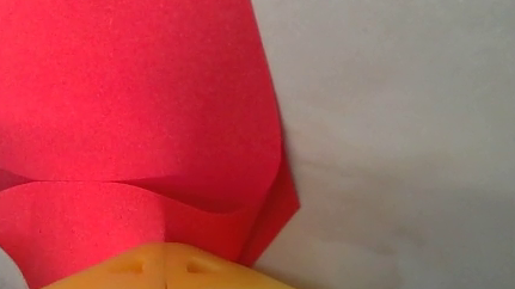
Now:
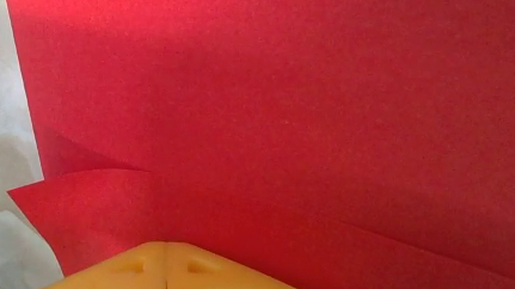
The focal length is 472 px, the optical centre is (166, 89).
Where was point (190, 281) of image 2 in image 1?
on the gripper
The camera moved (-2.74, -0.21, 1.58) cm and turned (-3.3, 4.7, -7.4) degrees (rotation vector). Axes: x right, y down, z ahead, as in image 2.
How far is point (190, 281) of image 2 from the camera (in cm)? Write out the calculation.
Same point in image 1: it moves with the camera, so can't triangulate
Depth ≈ 7.3 cm
